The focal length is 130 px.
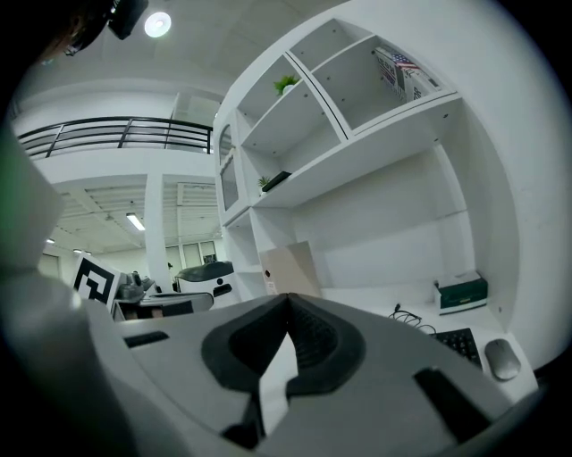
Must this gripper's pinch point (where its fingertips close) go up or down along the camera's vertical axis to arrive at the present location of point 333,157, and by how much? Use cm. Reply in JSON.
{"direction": "up", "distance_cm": 22.8}

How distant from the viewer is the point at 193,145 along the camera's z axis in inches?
78.86

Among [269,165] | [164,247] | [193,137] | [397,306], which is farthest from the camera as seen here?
[193,137]

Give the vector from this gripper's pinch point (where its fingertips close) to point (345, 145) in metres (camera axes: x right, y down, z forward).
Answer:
(0.134, -0.239, 0.158)

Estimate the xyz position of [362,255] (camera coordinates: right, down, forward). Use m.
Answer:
(0.304, 0.114, 0.515)

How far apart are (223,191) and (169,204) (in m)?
2.890

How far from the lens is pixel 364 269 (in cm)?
51.1

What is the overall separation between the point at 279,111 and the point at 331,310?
620 mm

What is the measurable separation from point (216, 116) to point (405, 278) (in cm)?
333.7

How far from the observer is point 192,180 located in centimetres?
181.0

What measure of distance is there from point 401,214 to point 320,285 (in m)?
0.494

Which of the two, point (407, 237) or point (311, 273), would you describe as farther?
point (311, 273)

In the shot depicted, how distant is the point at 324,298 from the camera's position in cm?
57.7

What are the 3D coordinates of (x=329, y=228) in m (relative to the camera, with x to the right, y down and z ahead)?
(0.186, 0.000, 0.608)

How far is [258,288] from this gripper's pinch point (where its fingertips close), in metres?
0.711

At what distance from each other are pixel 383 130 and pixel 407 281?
50.2cm

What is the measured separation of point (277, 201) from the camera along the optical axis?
539mm

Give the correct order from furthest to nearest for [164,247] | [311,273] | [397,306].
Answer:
[164,247], [311,273], [397,306]

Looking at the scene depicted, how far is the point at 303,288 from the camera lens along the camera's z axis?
1.694 feet

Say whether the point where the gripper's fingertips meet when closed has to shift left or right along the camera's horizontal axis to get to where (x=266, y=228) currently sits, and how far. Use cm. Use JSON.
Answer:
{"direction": "left", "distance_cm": 8.4}

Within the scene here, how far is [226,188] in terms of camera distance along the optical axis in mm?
667

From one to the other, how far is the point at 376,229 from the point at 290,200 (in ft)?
1.206

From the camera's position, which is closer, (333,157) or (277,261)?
(333,157)

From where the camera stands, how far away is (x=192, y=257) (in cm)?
478.7

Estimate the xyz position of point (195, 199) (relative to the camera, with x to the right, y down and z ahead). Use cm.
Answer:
(-209.3, -64.3, 264.7)

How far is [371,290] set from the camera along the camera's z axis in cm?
44.5

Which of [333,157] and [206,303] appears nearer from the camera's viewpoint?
[206,303]
